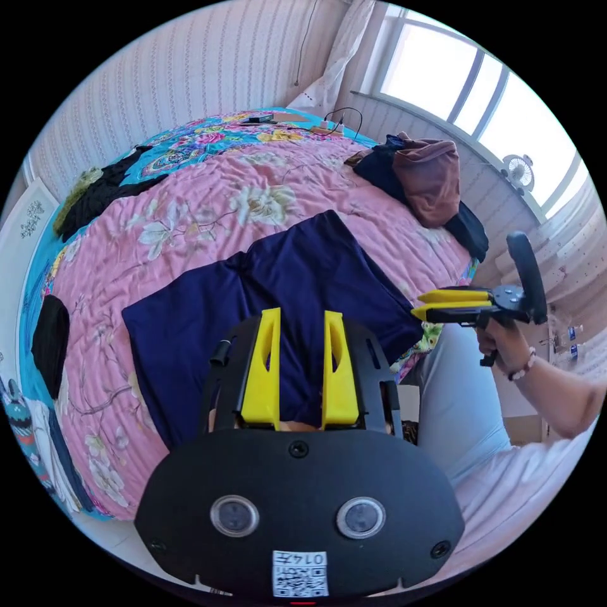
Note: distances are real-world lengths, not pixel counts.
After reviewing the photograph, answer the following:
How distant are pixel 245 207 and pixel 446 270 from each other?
22.93 inches

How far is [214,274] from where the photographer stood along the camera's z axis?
0.977 feet

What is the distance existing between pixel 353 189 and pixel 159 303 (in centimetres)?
60.6

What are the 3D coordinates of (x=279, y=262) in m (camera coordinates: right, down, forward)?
(-0.051, -0.088, 0.327)

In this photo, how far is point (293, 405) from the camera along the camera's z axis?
24.4cm

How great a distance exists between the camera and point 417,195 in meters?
0.461

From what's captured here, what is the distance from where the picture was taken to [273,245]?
0.340 metres

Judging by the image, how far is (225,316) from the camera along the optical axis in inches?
10.67

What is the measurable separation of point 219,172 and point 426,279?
2.237 ft

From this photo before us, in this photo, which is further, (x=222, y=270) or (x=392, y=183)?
(x=392, y=183)

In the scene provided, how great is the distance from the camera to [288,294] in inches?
12.00

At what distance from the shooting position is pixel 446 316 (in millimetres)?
198

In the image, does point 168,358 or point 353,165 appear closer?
point 168,358

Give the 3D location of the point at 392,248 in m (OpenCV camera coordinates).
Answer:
(0.213, -0.150, 0.395)

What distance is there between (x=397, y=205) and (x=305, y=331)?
53.5 centimetres

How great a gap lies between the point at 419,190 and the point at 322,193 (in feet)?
1.140

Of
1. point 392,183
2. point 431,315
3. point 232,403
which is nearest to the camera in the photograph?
point 232,403

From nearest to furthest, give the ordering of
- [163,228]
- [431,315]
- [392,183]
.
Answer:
[431,315]
[163,228]
[392,183]

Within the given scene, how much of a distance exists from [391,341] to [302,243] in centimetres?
25.5

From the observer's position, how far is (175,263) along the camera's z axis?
30.3 cm

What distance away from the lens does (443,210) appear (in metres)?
0.465

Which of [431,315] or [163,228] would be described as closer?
[431,315]

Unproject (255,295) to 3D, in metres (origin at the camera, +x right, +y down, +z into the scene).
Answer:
(-0.086, -0.024, 0.296)
